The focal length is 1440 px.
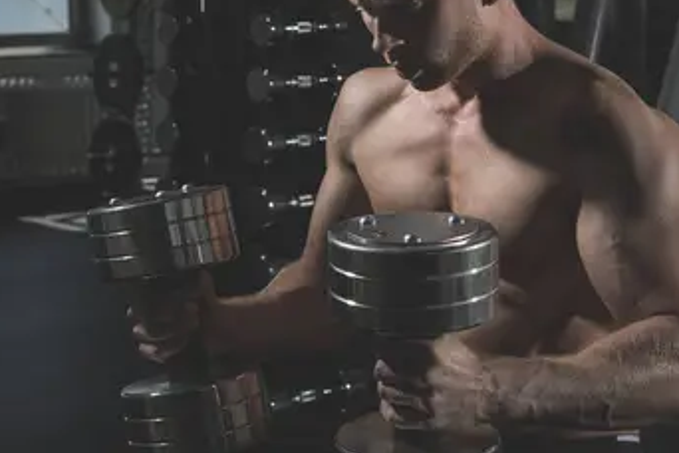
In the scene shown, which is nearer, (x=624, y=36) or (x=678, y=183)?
(x=678, y=183)

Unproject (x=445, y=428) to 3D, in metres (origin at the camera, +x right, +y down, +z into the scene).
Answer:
(0.07, 0.13, 0.94)

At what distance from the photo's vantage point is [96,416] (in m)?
3.03

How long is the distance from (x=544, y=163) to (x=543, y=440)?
8.6 inches

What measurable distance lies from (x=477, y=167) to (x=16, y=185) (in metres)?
5.31

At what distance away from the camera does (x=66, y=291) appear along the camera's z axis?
4.36 m

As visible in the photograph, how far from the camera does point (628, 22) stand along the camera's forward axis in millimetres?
2254

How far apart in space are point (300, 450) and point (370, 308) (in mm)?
352

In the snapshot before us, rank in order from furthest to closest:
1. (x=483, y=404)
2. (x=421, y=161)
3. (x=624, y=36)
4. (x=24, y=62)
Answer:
(x=24, y=62) → (x=624, y=36) → (x=421, y=161) → (x=483, y=404)

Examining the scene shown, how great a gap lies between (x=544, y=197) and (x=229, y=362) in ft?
0.99

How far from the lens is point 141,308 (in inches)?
44.4

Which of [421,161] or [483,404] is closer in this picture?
[483,404]

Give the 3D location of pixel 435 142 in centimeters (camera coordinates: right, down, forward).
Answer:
(8, -7, 114)

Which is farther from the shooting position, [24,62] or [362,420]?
[24,62]

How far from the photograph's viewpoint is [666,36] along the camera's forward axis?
2.36 m

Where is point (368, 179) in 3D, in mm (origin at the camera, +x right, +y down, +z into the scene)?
(24, -39, 1205)

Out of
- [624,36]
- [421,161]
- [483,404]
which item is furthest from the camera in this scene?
[624,36]

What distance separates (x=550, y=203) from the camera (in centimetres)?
106

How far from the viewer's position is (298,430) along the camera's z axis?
4.12 feet

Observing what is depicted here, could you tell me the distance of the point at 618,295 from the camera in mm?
1035

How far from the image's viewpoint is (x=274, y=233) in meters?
2.26

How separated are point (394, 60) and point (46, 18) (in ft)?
19.2

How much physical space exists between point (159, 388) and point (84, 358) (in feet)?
8.03
